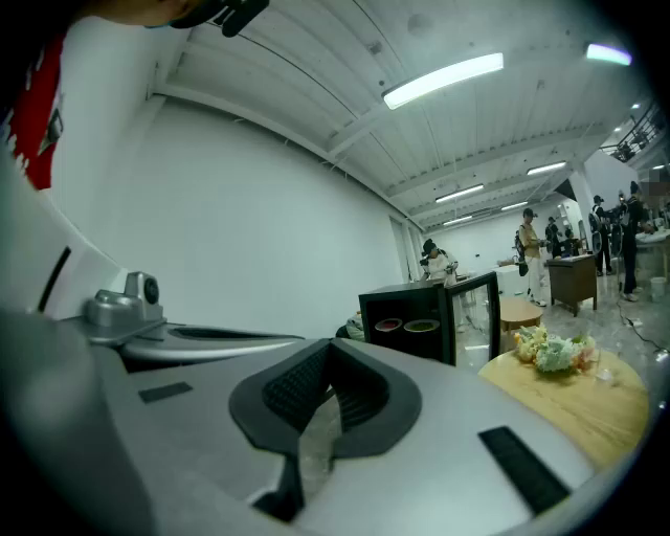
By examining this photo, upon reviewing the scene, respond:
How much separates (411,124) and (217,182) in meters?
2.316

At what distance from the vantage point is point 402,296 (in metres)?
0.614

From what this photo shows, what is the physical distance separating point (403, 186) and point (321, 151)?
2.083 meters

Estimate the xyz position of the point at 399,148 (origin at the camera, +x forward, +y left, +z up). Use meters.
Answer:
(2.001, -1.004, 1.770)

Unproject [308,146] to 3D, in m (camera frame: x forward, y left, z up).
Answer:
(1.617, 0.300, 1.402)

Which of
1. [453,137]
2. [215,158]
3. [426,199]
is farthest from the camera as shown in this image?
[426,199]

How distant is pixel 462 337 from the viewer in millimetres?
451

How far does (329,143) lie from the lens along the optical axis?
5.724ft

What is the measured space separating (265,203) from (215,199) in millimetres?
415

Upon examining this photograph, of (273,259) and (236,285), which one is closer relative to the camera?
(236,285)

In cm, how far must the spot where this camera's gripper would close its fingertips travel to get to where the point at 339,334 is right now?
155.7

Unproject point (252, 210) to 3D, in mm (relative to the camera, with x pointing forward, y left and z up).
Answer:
(1151, 644, 423)

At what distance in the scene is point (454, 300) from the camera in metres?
0.454

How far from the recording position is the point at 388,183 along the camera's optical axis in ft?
9.878

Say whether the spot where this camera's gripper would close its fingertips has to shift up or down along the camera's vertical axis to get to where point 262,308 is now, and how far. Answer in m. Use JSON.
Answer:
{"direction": "down", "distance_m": 0.269}

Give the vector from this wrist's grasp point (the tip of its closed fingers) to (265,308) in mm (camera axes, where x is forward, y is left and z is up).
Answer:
(976, 491, -272)

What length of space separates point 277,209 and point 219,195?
506mm

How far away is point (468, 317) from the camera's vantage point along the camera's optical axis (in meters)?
0.472

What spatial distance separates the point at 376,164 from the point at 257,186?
2.084m

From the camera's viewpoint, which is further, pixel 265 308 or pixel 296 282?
pixel 296 282

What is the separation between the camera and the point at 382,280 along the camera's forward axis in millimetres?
2555

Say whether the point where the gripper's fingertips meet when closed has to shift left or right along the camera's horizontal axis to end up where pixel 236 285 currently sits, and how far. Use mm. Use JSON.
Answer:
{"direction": "left", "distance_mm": 650}

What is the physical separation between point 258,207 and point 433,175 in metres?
3.206

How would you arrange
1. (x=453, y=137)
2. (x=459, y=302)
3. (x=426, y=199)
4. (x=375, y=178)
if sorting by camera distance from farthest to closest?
(x=426, y=199)
(x=375, y=178)
(x=453, y=137)
(x=459, y=302)

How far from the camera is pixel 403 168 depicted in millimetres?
2512

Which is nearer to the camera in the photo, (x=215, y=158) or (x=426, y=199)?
(x=215, y=158)

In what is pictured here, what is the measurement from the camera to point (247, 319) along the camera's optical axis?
97.1cm
